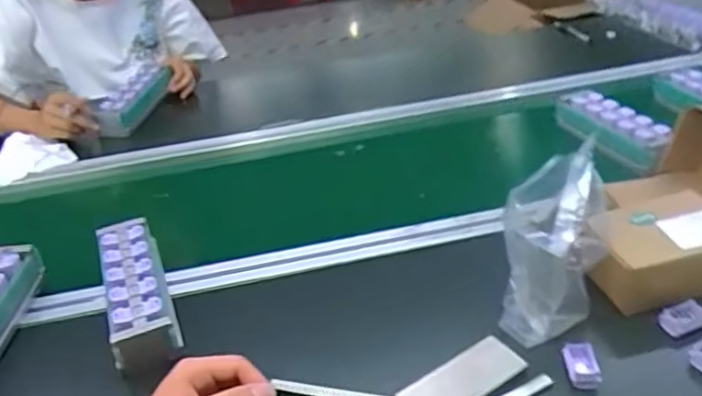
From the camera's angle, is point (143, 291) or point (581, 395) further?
point (143, 291)

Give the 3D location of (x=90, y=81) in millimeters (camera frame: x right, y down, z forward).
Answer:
(-503, -225, 1179)

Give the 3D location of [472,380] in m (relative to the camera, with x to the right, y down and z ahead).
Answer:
(0.099, 0.150, 0.515)

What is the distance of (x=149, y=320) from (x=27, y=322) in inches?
6.80

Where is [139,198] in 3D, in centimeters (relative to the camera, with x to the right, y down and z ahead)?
(-33.4, 0.1, 97.3)

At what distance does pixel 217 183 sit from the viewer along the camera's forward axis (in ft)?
3.20

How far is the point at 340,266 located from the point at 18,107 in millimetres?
713

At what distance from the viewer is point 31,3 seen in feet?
3.43

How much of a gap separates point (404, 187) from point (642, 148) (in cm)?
42.3

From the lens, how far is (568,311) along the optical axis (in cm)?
56.5

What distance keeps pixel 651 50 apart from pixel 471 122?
41.2cm

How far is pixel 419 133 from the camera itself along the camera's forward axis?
1.03 meters

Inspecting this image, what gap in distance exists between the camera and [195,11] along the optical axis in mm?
1291

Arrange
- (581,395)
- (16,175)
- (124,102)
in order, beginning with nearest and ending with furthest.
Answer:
(581,395), (16,175), (124,102)

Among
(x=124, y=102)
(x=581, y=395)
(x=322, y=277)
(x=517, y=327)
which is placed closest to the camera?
(x=581, y=395)

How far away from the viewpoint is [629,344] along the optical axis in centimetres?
54.7

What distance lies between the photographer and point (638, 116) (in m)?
0.82

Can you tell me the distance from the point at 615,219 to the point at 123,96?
2.648 feet

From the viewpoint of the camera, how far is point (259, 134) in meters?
0.94

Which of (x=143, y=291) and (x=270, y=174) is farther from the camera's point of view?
(x=270, y=174)

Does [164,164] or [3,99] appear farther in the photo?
[3,99]

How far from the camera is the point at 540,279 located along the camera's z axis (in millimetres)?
535

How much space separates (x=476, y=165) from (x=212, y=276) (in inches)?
22.86
